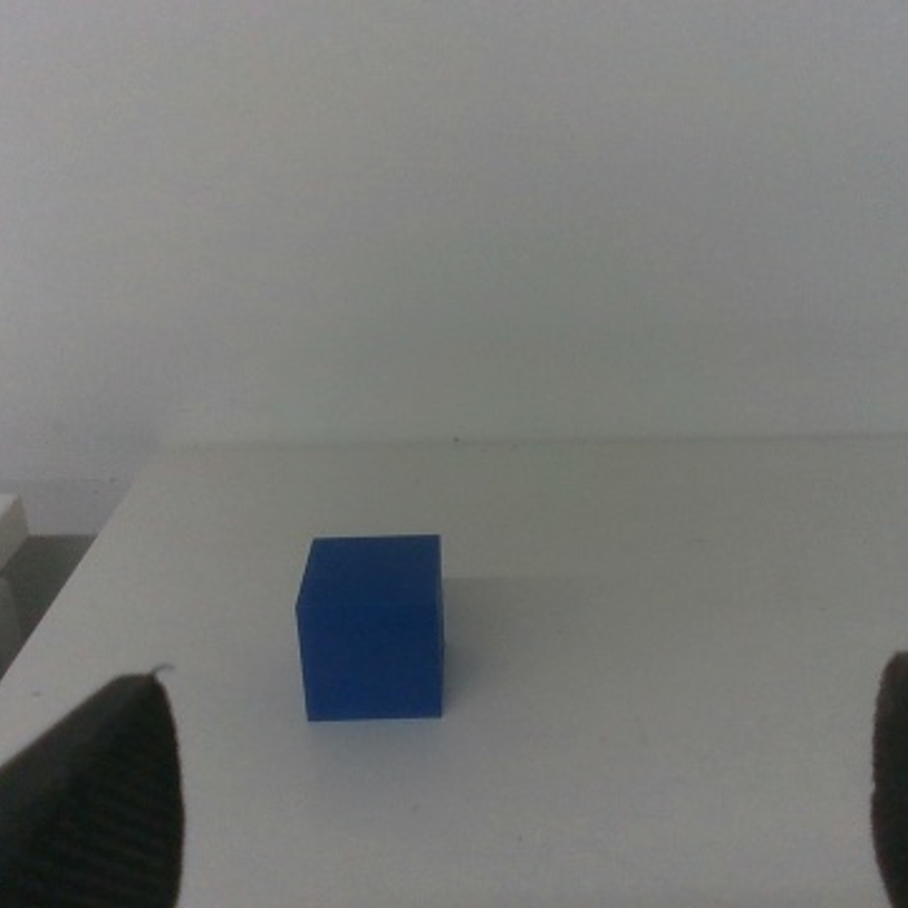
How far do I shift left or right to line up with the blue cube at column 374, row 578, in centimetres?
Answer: About 5 centimetres left.
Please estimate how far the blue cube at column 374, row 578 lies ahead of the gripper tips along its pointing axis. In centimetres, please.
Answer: Still 27 centimetres.
